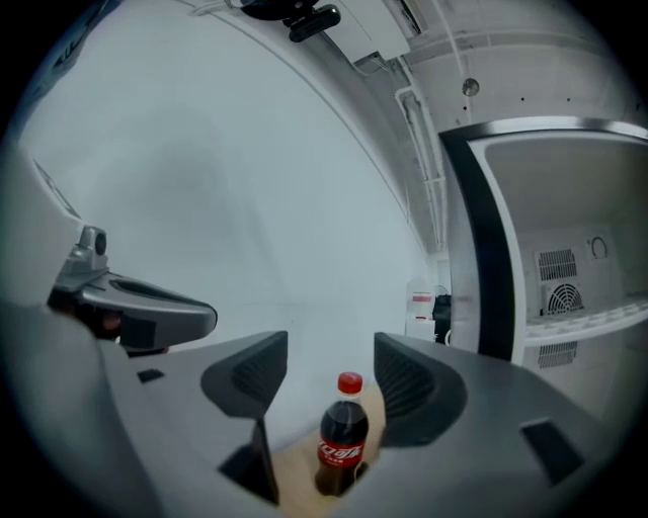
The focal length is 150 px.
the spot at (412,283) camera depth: 154.8 centimeters
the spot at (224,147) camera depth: 29.9 centimeters
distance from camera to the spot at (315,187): 55.5 centimeters
